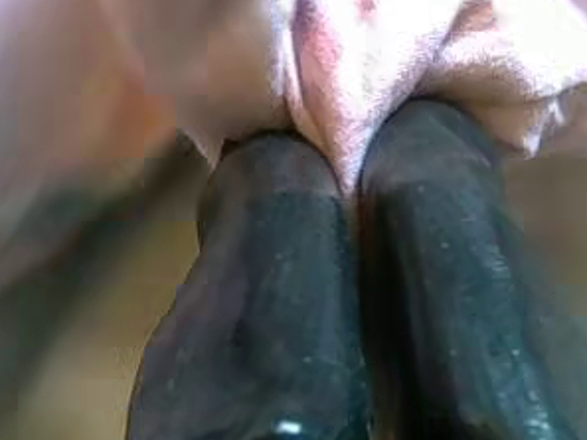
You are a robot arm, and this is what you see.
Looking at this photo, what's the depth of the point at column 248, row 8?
3.2in
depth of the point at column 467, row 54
3.3in
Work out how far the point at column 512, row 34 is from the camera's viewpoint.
3.3in
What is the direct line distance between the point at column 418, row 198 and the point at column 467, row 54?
0.9in
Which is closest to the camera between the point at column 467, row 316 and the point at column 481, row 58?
the point at column 467, row 316
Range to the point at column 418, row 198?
2.6in
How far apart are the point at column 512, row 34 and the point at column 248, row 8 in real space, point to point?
1.2in
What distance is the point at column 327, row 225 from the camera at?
2.7in
